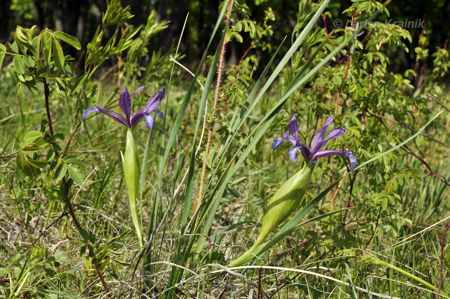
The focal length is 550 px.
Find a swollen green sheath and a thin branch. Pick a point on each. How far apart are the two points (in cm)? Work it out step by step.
Swollen green sheath: at (132, 180), depth ≈ 45.8 cm
Thin branch: at (45, 230), depth ≈ 45.8 cm
Gap in the image plane ≈ 8.3 cm
Depth gap = 45.8 - 45.8 = 0.0 cm
Straight-line distance = √(gap in the image plane² + depth gap²) = √(8.3² + 0.0²) = 8.3 cm
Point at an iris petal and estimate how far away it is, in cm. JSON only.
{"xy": [126, 106], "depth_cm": 45.9}
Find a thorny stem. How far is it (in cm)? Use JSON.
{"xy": [346, 69], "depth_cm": 58.3}
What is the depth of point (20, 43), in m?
0.436
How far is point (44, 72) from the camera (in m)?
0.446
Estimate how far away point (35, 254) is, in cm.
41.1
